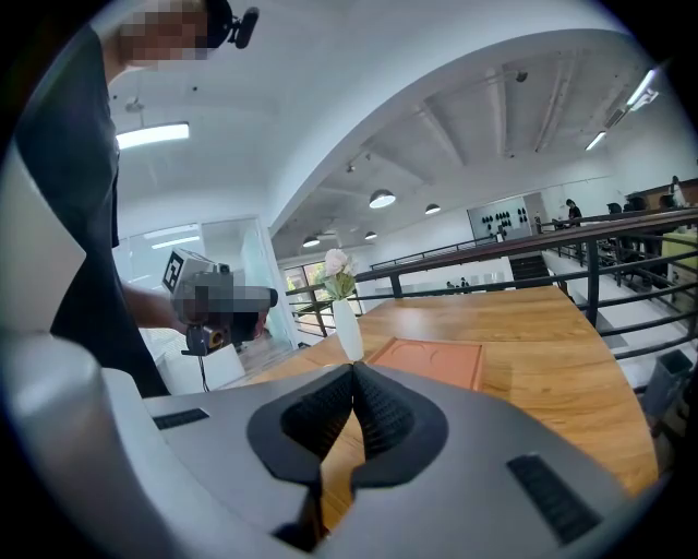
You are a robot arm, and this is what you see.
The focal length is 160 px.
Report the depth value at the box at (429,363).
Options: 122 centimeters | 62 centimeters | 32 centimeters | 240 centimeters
32 centimeters
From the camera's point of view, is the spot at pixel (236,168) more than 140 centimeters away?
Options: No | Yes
Yes
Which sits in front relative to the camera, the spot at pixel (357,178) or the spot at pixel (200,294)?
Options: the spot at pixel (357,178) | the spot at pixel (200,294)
the spot at pixel (200,294)
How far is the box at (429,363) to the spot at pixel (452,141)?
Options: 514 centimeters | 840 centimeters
514 centimeters
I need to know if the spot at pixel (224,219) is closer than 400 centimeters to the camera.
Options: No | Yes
Yes
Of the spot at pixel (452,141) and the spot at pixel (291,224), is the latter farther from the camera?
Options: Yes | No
Yes
